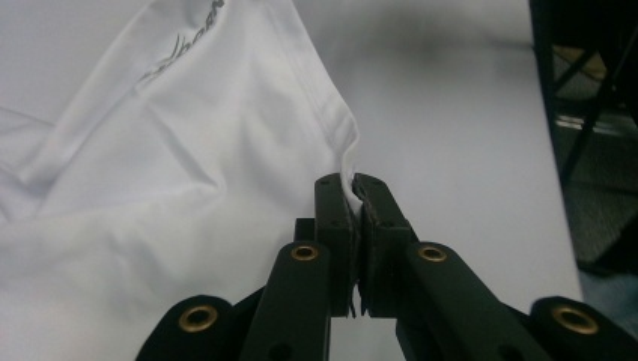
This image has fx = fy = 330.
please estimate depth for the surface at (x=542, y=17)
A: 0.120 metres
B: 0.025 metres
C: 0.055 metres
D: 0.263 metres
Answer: D
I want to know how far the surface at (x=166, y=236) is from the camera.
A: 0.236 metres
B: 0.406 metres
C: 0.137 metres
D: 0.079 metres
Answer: C
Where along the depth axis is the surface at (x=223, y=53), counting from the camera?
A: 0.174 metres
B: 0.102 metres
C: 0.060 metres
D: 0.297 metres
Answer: A
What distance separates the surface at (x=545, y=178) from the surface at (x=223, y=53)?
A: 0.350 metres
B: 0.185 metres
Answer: B
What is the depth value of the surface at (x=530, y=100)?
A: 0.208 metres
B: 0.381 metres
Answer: A
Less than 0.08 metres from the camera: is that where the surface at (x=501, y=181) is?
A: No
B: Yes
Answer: A
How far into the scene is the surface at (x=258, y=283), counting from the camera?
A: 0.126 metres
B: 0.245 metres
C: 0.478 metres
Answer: A
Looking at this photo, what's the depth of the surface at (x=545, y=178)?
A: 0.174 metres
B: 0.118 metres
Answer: A
